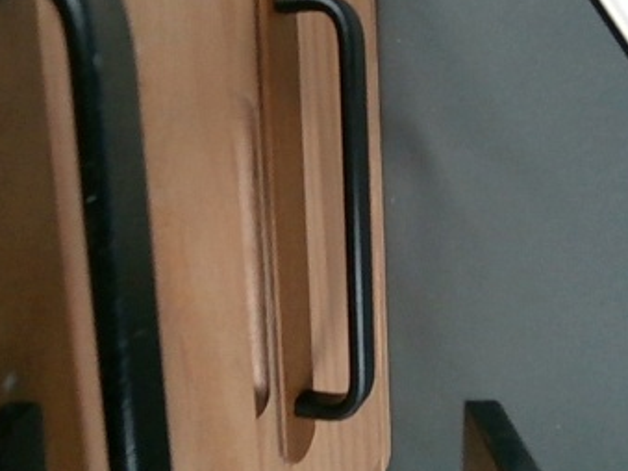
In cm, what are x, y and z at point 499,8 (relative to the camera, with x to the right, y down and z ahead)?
(9.4, -11.6, 35.7)

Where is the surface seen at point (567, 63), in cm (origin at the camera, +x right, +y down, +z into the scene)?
(12.6, -8.5, 35.2)

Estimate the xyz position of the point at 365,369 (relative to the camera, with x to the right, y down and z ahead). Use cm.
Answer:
(2.1, 5.4, 29.6)

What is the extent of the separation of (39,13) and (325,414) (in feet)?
0.668

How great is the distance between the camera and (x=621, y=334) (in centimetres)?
37.6

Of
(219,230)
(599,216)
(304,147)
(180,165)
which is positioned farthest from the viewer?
(599,216)

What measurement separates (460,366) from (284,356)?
158 mm

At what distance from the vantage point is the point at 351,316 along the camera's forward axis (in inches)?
11.52

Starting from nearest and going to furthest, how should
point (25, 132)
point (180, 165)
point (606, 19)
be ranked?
point (25, 132) < point (180, 165) < point (606, 19)

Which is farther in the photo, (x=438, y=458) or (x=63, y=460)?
(x=438, y=458)

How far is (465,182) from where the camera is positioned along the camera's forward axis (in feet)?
1.269

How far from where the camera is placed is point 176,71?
0.212 meters

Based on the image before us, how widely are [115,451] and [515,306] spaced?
29.9cm

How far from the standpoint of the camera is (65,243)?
6.47 inches

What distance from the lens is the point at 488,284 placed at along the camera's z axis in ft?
1.300

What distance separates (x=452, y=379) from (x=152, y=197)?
0.868 ft

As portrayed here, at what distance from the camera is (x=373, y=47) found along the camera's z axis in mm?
384

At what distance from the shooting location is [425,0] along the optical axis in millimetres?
371

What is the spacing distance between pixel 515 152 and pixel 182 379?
0.743 feet

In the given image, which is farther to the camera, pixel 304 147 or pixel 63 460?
pixel 304 147

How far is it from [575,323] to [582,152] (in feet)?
0.296

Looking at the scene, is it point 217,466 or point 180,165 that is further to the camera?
point 217,466

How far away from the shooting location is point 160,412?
0.139 metres
